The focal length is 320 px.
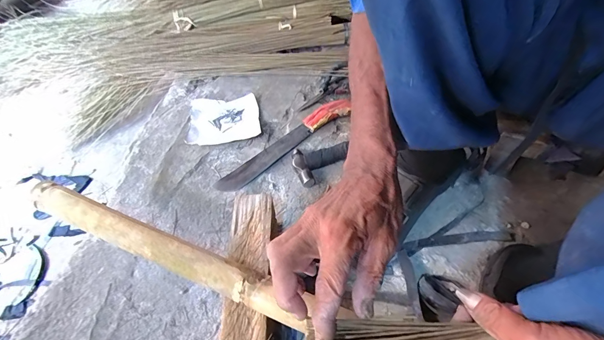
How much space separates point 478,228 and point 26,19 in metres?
1.244

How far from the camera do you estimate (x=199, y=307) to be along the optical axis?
0.450 m

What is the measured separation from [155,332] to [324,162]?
0.365 metres

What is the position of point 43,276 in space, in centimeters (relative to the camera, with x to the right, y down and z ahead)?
(-68.0, 28.1, 84.5)

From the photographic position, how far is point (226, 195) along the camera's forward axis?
553mm

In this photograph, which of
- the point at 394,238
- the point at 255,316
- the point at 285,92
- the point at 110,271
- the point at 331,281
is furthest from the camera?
the point at 285,92

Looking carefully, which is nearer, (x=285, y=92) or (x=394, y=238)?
(x=394, y=238)

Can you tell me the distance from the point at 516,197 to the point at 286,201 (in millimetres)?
372

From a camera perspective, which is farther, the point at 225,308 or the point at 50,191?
the point at 50,191

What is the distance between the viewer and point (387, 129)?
31.5cm

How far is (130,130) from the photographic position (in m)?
1.203

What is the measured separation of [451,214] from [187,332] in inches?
16.60

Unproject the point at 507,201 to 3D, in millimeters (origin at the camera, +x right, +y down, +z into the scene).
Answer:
(326, 50, 503)

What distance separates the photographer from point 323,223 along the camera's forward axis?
0.269 metres

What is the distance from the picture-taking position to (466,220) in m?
0.487

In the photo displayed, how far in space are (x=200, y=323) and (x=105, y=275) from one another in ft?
0.547

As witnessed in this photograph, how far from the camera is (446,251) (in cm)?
46.3

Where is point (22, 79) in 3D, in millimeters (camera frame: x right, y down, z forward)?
(-814, -265, 933)

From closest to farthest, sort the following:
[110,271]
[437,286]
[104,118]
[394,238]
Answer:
[394,238]
[437,286]
[110,271]
[104,118]

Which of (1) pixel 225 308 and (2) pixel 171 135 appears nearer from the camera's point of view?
(1) pixel 225 308

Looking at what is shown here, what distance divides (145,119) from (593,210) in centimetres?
128.8

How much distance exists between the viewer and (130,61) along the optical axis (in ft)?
2.734

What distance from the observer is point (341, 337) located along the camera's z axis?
26.8 cm
